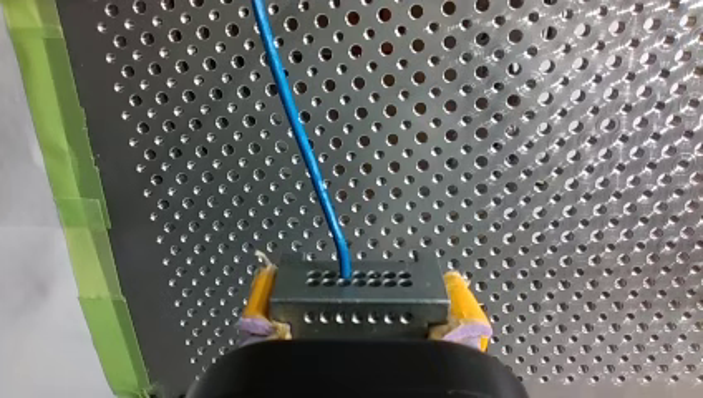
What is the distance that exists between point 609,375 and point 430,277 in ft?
1.181

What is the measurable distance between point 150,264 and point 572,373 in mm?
357

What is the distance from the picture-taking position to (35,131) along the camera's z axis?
14.82 inches

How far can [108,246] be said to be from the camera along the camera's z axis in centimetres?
41.0

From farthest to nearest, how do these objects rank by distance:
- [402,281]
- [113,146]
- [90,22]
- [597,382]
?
1. [597,382]
2. [113,146]
3. [90,22]
4. [402,281]

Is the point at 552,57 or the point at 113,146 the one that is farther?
the point at 113,146

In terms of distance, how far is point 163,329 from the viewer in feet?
1.437

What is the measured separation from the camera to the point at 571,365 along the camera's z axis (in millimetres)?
404

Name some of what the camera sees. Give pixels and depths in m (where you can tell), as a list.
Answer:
- perforated table (538, 166): 0.343 m
- blue cable (302, 141)

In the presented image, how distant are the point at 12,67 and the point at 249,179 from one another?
0.188m

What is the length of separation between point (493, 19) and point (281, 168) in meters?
0.174

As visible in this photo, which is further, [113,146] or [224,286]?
[224,286]

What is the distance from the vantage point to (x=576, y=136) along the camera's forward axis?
1.089 ft

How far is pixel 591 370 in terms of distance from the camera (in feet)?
1.325

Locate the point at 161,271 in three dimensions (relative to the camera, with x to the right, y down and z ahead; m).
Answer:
(-0.159, 0.048, 0.414)

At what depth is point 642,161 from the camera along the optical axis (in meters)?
0.334

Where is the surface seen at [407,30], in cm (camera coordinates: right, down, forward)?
(3.4, -11.6, 31.8)

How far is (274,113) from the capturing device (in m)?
0.349
